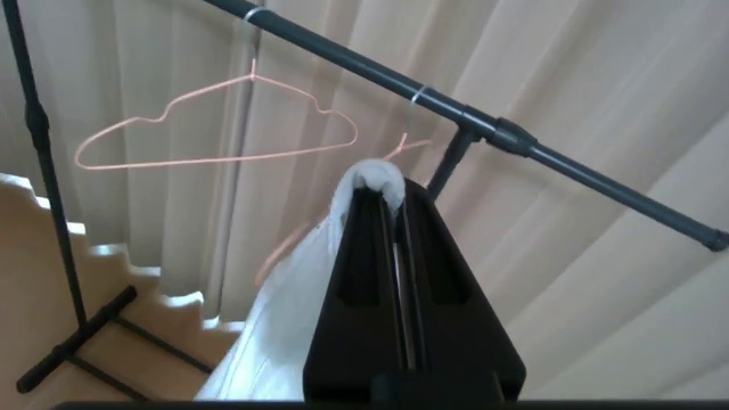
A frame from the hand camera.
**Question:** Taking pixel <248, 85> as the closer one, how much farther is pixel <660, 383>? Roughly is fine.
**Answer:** 13 centimetres

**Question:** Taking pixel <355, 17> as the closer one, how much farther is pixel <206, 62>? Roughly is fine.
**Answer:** 17 centimetres

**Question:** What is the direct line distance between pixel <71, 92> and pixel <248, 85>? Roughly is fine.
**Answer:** 58 centimetres

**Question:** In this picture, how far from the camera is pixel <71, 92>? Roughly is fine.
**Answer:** 98 centimetres

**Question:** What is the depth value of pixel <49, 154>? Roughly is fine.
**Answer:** 82 centimetres

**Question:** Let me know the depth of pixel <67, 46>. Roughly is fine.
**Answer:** 89 centimetres

